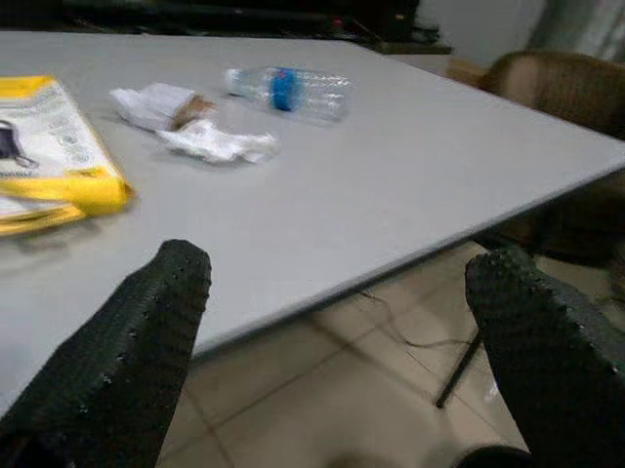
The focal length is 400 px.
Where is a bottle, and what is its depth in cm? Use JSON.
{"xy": [315, 95], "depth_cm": 46.9}
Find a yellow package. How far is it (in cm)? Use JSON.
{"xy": [60, 177], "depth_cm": 24.7}
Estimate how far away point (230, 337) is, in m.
0.211
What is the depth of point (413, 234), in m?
0.307
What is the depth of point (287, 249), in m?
0.270
